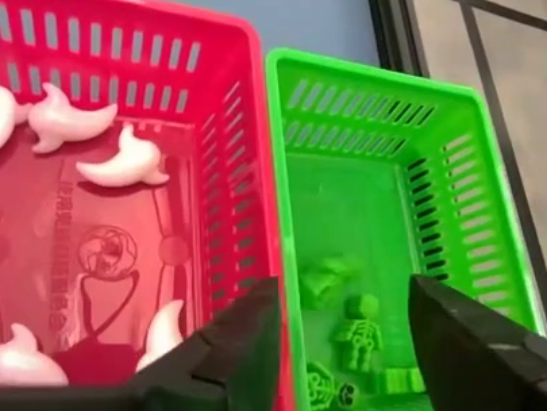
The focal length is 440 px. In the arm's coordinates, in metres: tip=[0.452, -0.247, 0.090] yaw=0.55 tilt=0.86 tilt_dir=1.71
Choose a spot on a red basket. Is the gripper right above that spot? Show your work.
Red basket: at (70, 216)
Spot straight below the gripper: (290, 325)
Offset right in the image ~ -0.070 m
Offset up in the image ~ 0.044 m
Image right, in the arm's axes = (cos(yaw), sin(yaw)) = (cos(0.55), sin(0.55)) = (0.853, 0.523)
Image up, in the arm's axes = (-sin(yaw), cos(yaw)) = (-0.523, 0.853)
Move = offset right * image right + offset up * image up = -0.070 * (0.853, 0.523) + 0.044 * (-0.523, 0.853) = (-0.083, 0.001) m
New position = tip + move = (0.452, -0.247) + (-0.083, 0.001) = (0.369, -0.246) m
Length of the move = sqrt((-0.083)**2 + 0.001**2) = 0.083 m
Lined up (within 0.02 m)? 0.083 >= 0.02, so no
